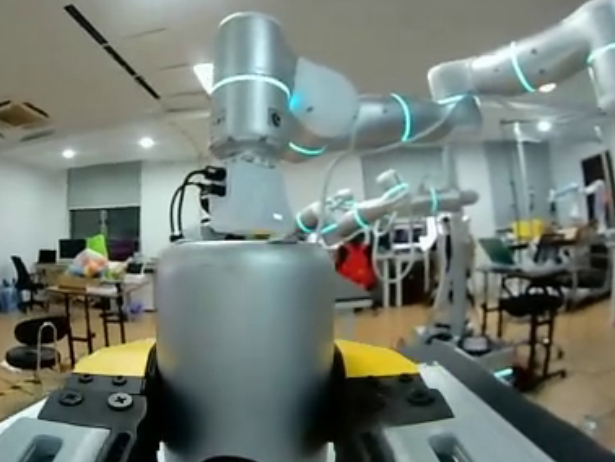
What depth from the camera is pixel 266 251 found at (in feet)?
0.264

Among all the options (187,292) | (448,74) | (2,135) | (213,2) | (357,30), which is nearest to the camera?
(187,292)

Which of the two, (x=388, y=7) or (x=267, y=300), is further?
(x=388, y=7)

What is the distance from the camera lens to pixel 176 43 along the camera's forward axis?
2326 mm

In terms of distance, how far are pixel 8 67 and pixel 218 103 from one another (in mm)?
3219

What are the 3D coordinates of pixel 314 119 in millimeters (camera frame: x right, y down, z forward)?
(12, -142, 428)

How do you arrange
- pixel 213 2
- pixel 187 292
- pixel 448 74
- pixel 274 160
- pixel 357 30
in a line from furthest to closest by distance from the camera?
pixel 357 30, pixel 213 2, pixel 448 74, pixel 274 160, pixel 187 292

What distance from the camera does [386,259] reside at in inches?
192.06

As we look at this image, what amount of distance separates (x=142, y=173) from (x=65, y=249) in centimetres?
197.1

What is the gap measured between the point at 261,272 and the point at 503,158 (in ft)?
21.412

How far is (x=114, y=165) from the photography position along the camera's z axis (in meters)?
4.974

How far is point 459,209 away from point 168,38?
2.439m

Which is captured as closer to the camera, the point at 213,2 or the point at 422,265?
the point at 213,2

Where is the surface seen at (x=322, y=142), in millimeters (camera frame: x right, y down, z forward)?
(24, -124, 477)

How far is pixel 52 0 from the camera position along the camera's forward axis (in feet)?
4.668

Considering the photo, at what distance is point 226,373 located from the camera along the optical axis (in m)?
0.076

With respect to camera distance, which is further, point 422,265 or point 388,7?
point 422,265

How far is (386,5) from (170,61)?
1.888 meters

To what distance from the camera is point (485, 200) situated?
538.7cm

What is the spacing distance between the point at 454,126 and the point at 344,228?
99.0 cm

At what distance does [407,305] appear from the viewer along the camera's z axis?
4554 millimetres

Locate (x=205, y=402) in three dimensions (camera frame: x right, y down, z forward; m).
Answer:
(-0.023, 0.043, 0.075)

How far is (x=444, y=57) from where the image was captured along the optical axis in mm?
2883
